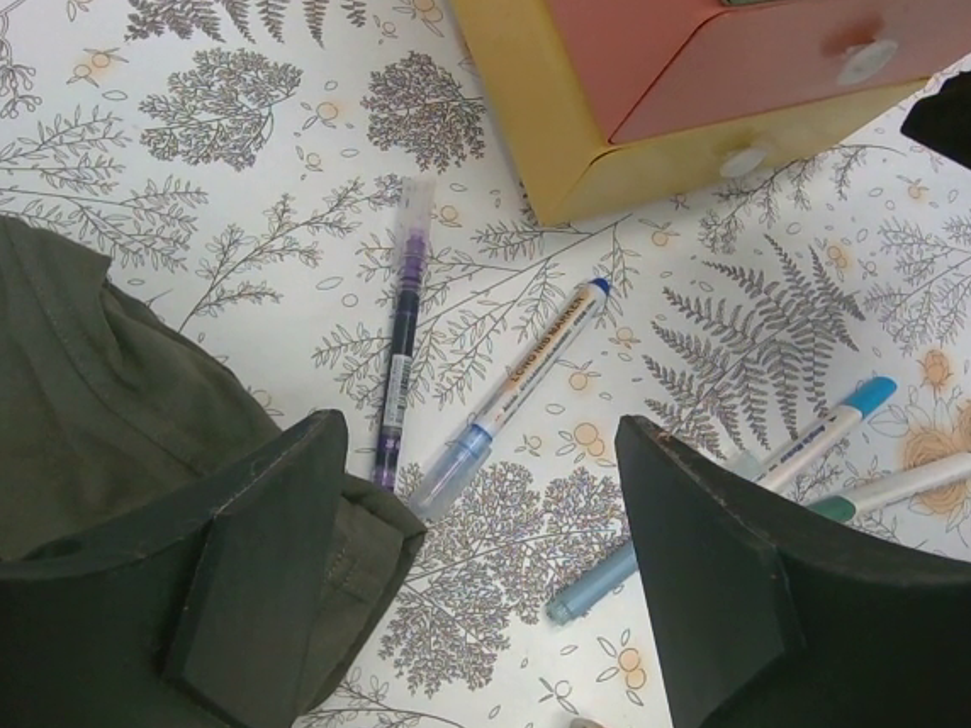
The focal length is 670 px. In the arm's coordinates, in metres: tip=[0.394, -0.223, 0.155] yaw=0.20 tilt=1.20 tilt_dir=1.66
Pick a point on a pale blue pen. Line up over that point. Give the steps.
Pale blue pen: pixel (825, 431)
Where the gripper would land: (396, 484)
Error right in the picture: about 0.205 m
Error up in the picture: about 0.032 m
Picture right, in the arm's axes = (cos(yaw), sin(yaw)) = (cos(0.20), sin(0.20)) = (0.980, 0.199)
Picture up, in the arm's axes = (-sin(yaw), cos(yaw)) = (-0.199, 0.980)
Move = error right * picture right + error up * picture up = 0.205 * (0.980, 0.199) + 0.032 * (-0.199, 0.980) = (0.195, 0.072) m
New position = tip + move = (0.394, -0.223) + (0.195, 0.072) = (0.589, -0.151) m
Distance to move = sqrt(0.195^2 + 0.072^2) = 0.208 m
Lined up to begin with (within 0.02 m)? 0.208 >= 0.02, so no
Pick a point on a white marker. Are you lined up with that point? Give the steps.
White marker: pixel (455, 469)
Where the gripper would land: (396, 484)
Error right in the picture: about 0.024 m
Error up in the picture: about 0.007 m
Picture right, in the arm's axes = (cos(yaw), sin(yaw)) = (cos(0.20), sin(0.20)) = (0.980, 0.199)
Picture up, in the arm's axes = (-sin(yaw), cos(yaw)) = (-0.199, 0.980)
Move = error right * picture right + error up * picture up = 0.024 * (0.980, 0.199) + 0.007 * (-0.199, 0.980) = (0.022, 0.012) m
New position = tip + move = (0.394, -0.223) + (0.022, 0.012) = (0.416, -0.211) m
Distance to move = sqrt(0.022^2 + 0.012^2) = 0.025 m
Lined up (within 0.02 m)? 0.025 >= 0.02, so no
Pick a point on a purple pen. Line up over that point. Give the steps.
Purple pen: pixel (418, 190)
Where the gripper would land: (396, 484)
Error right in the picture: about 0.003 m
Error up in the picture: about 0.130 m
Picture right, in the arm's axes = (cos(yaw), sin(yaw)) = (cos(0.20), sin(0.20)) = (0.980, 0.199)
Picture up, in the arm's axes = (-sin(yaw), cos(yaw)) = (-0.199, 0.980)
Move = error right * picture right + error up * picture up = 0.003 * (0.980, 0.199) + 0.130 * (-0.199, 0.980) = (-0.023, 0.128) m
New position = tip + move = (0.394, -0.223) + (-0.023, 0.128) = (0.371, -0.095) m
Distance to move = sqrt((-0.023)^2 + 0.128^2) = 0.130 m
Lined up to begin with (within 0.02 m)? 0.130 >= 0.02, so no
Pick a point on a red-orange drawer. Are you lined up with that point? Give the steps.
Red-orange drawer: pixel (666, 58)
Where the gripper would land: (396, 484)
Error right in the picture: about 0.056 m
Error up in the picture: about 0.114 m
Picture right, in the arm's axes = (cos(yaw), sin(yaw)) = (cos(0.20), sin(0.20)) = (0.980, 0.199)
Picture up, in the arm's axes = (-sin(yaw), cos(yaw)) = (-0.199, 0.980)
Move = error right * picture right + error up * picture up = 0.056 * (0.980, 0.199) + 0.114 * (-0.199, 0.980) = (0.032, 0.123) m
New position = tip + move = (0.394, -0.223) + (0.032, 0.123) = (0.426, -0.100) m
Distance to move = sqrt(0.032^2 + 0.123^2) = 0.127 m
Lined up (within 0.02 m)? 0.127 >= 0.02, so no
